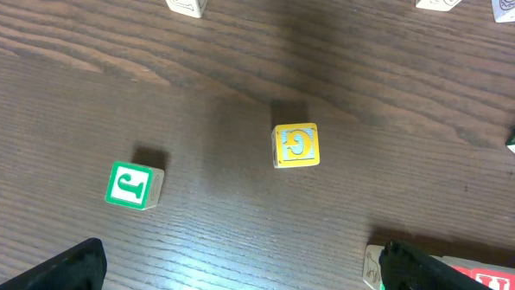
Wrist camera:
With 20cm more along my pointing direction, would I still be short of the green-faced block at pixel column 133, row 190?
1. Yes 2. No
2
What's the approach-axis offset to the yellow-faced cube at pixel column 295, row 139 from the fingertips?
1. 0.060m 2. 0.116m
2
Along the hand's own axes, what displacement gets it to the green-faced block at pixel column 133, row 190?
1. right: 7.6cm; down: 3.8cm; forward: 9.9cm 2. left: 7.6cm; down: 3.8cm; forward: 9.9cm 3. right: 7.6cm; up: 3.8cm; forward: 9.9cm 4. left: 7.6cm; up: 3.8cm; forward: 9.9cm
2
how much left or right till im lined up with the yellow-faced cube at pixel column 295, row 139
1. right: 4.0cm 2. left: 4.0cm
1
